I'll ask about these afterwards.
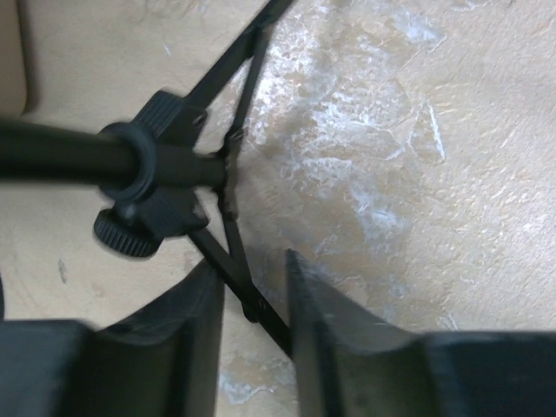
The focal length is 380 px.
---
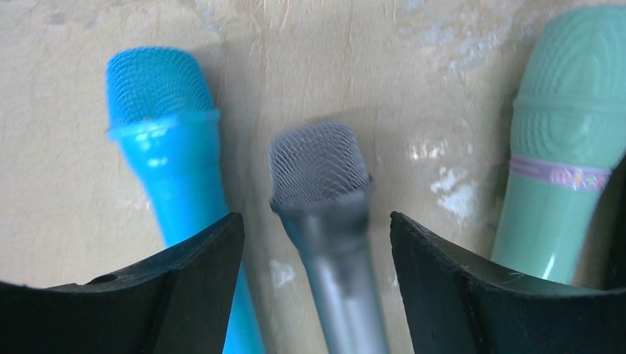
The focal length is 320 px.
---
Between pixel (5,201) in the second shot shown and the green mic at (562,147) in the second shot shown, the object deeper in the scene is pixel (5,201) in the second shot shown.
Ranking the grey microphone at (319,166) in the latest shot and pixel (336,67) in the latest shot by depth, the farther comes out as pixel (336,67) in the latest shot.
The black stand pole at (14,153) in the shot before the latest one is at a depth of 71 mm.
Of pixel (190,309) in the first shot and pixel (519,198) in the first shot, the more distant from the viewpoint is pixel (519,198) in the first shot.
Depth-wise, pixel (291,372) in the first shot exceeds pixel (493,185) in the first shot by 25 mm.
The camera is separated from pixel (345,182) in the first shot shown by 153 mm.
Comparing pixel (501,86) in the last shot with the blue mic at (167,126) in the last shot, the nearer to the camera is the blue mic at (167,126) in the last shot.
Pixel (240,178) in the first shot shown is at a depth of 166 mm.
